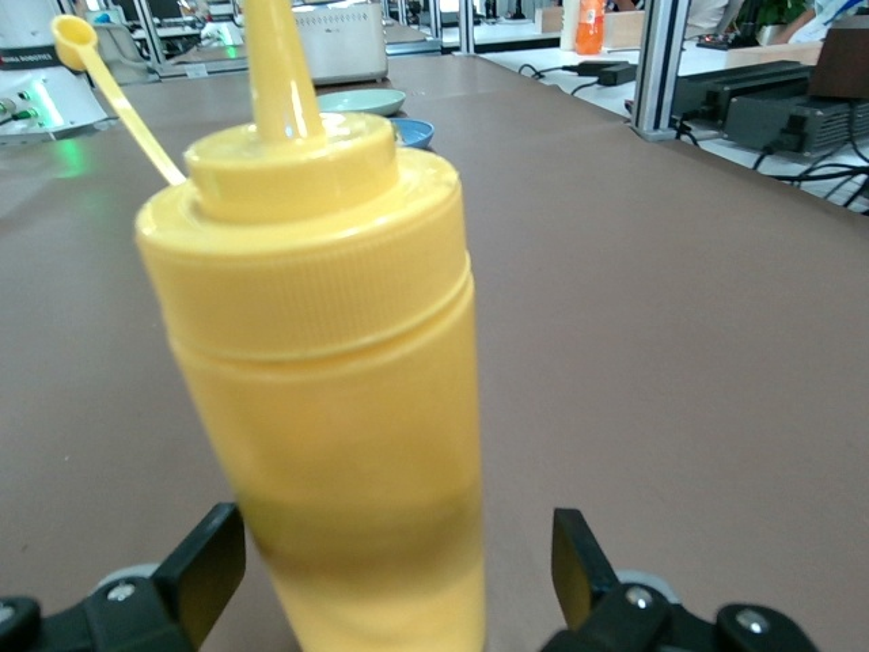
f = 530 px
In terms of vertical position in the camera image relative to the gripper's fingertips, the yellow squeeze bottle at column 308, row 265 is further up.
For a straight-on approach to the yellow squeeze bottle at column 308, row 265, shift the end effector 10 millimetres to the left and 78 millimetres up.
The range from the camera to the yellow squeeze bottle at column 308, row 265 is 80 millimetres.
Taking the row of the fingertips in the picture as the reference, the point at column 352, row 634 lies below it.
